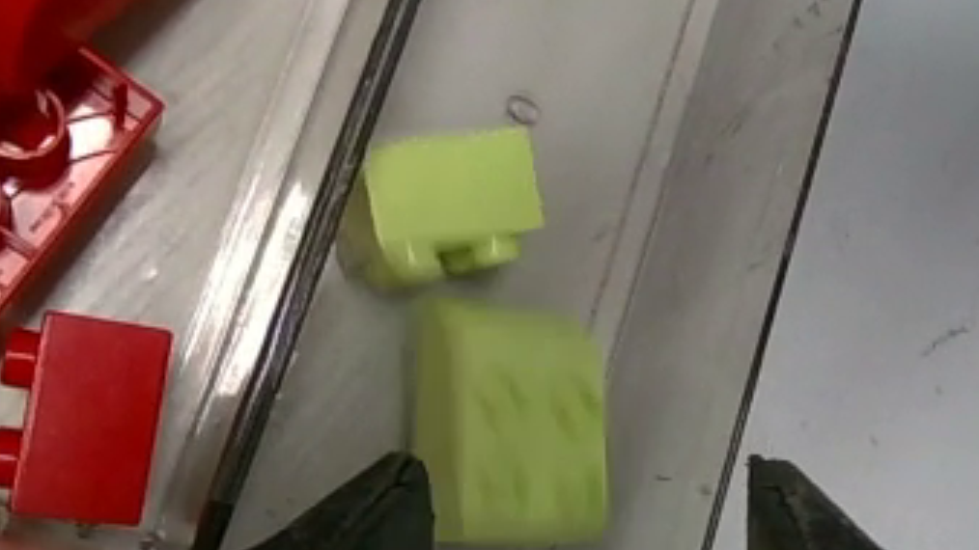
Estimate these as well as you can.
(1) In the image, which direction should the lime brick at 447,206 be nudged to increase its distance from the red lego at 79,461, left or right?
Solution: Right
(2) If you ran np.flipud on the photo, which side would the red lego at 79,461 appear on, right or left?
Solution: Left
